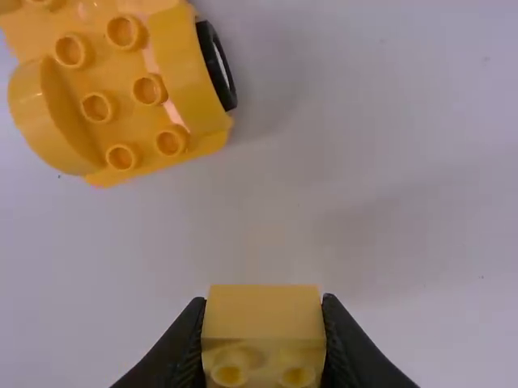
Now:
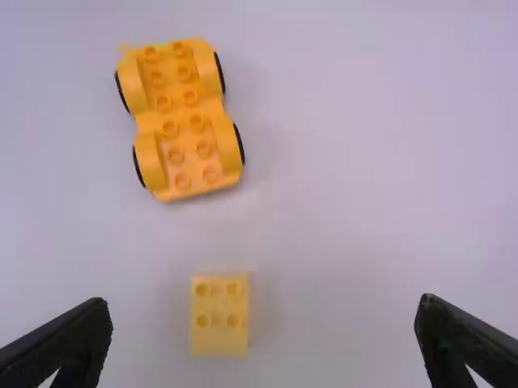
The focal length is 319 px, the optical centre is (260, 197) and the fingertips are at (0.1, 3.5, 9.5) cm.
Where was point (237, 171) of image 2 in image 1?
[220, 131]
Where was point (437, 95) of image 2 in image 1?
out of view
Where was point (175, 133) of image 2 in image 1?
[85, 63]
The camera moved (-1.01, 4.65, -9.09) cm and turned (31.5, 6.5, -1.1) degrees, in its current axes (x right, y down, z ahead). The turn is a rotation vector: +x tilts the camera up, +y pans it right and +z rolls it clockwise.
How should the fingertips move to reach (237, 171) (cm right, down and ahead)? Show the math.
Match in image 1: (220, 131)
Lens distortion: small
Corrected for the turn = (220, 131) rotated by (-31.5, -6.5, 1.1) degrees = (179, 311)
Parallax in y = 311 - 171 = 140 px
Pixels from centre = 311 - 197 = 114 px
Depth = (focal length × move down - pixels from centre × move ahead) / parallax = (319 × 4.65 - 114 × (-9.09)) / 140 = (1483.35 - (-1036.26)) / 140 = 2519.61 / 140 = 18.0 cm
Right of the camera = (x - centre x) × depth / focal length = (237 - 260) × 18.0 / 319 = -1.3 cm
Down from the camera = (y - centre y) × depth / focal length = (171 - 197) × 18.0 / 319 = -1.5 cm
From the fingertips = (right, down, depth) - fingertips = (-1.3, -1.5, 18.0) - (0.1, 3.5, 9.5) = (-1.4, -5.0, 8.5) cm
Between the fingers? no
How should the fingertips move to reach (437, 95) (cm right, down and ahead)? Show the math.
Match in image 1: out of view, so can't triangulate
Depth ≈ 22.6 cm
Right of the camera ≈ 12.7 cm
Down from the camera ≈ -7.3 cm
From the fingertips = (right, down, depth) - fingertips = (12.7, -7.3, 22.6) - (0.1, 3.5, 9.5) = (12.6, -10.8, 13.1) cm
Between the fingers? no
